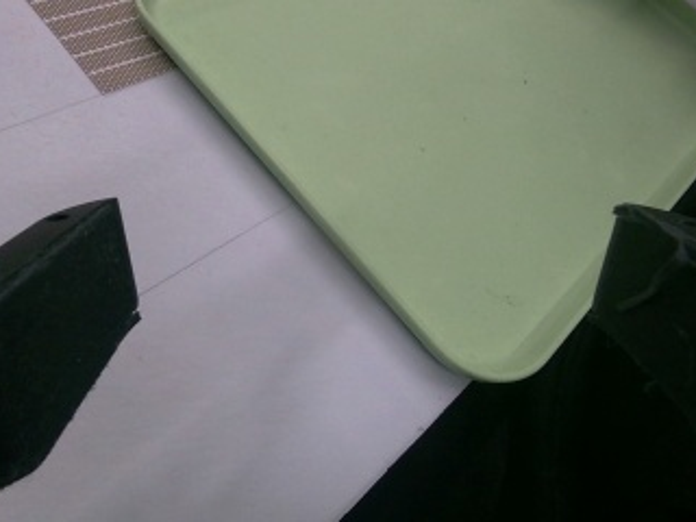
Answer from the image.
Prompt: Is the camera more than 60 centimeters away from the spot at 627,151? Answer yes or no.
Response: No.

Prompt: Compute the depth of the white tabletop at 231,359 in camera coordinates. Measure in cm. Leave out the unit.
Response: 17.2

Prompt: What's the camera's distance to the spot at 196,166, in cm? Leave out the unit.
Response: 20.5

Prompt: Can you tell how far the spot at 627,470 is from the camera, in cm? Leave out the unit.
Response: 20.4

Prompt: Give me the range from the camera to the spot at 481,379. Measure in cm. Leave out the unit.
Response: 18.5

